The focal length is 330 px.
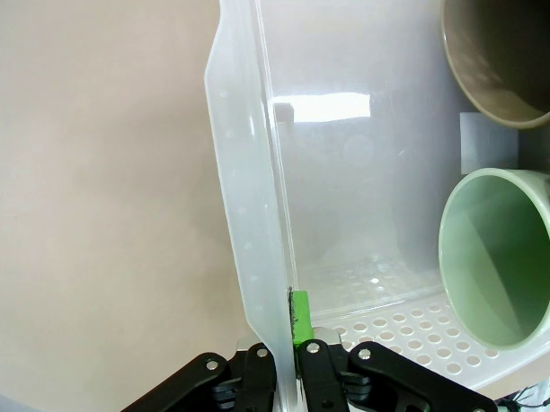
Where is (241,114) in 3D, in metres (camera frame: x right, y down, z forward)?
(-0.009, -0.025, 0.086)

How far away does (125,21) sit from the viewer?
0.514 feet

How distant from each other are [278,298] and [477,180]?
0.406 feet

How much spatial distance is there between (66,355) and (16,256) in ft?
0.314

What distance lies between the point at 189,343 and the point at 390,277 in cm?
14.7

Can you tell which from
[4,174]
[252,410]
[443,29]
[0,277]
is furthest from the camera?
[0,277]

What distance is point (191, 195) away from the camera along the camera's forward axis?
0.602 feet

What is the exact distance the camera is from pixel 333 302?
208mm

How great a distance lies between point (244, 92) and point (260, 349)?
8.0cm

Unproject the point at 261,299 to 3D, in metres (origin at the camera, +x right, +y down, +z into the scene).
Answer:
(-0.004, 0.029, 0.097)

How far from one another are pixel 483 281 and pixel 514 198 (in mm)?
52

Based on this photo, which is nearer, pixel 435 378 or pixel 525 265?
pixel 435 378

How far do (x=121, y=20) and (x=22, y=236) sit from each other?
170 millimetres

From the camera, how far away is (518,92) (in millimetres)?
149

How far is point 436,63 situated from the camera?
167 millimetres

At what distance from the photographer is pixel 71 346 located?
21.7cm

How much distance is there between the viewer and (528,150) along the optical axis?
0.581ft

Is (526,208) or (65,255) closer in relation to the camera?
(526,208)

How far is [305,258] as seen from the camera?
196 mm

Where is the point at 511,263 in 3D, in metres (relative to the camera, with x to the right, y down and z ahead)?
(0.146, 0.035, 0.161)

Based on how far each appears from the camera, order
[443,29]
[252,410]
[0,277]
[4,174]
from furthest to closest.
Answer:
[0,277]
[4,174]
[443,29]
[252,410]

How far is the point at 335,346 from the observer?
0.102m

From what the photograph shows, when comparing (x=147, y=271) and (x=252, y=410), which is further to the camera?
(x=147, y=271)
